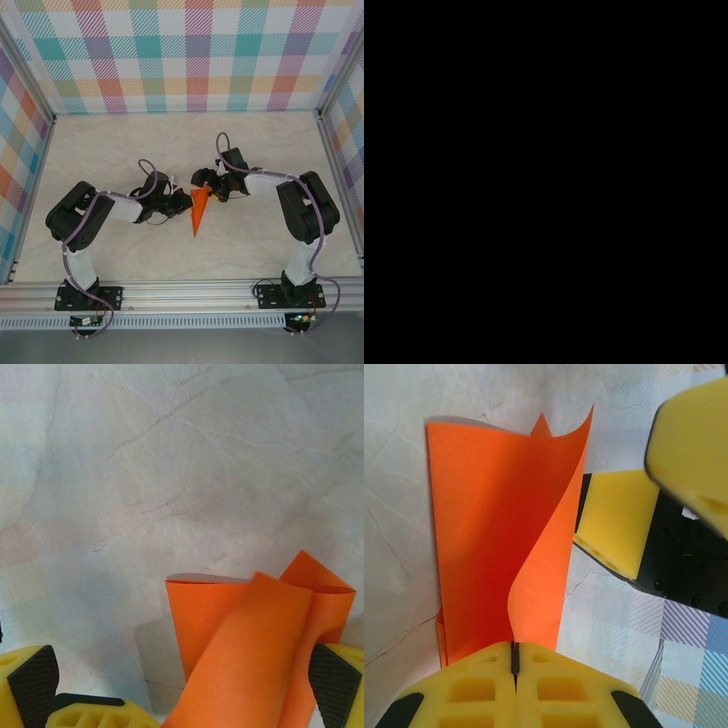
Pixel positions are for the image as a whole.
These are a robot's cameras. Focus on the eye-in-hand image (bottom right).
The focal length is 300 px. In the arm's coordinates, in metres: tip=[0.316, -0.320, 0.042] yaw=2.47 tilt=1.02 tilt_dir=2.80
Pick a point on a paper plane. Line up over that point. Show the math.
Paper plane: at (495, 531)
Spot straight below the gripper: (479, 647)
Gap right in the picture ≈ 0.010 m
Gap up in the picture ≈ 0.039 m
Picture right, in the arm's axes = (cos(yaw), sin(yaw)) = (cos(2.47), sin(2.47)) = (-0.783, 0.622)
Picture up, in the arm's axes = (-sin(yaw), cos(yaw)) = (-0.622, -0.783)
Move = gap right × picture right + gap up × picture up = 0.010 × (-0.783, 0.622) + 0.039 × (-0.622, -0.783) = (-0.032, -0.024) m
Target = tip + move = (0.316, -0.320) + (-0.032, -0.024) = (0.284, -0.344) m
Length of the move = √((-0.032)² + (-0.024)²) = 0.040 m
Lined up before moving (within 0.02 m)? 0.040 ≥ 0.02, so no
